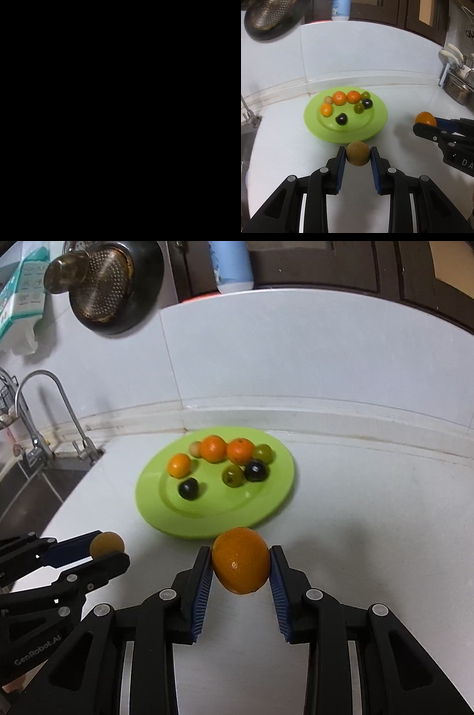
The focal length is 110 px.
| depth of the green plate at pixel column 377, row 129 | 240 mm. |
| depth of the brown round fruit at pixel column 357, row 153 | 101 mm. |
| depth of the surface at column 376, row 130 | 236 mm. |
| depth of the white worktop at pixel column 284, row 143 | 215 mm. |
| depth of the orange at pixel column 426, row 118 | 132 mm. |
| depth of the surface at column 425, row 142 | 238 mm. |
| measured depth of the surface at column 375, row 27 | 273 mm. |
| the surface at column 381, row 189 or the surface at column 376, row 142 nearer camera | The surface at column 381, row 189. |
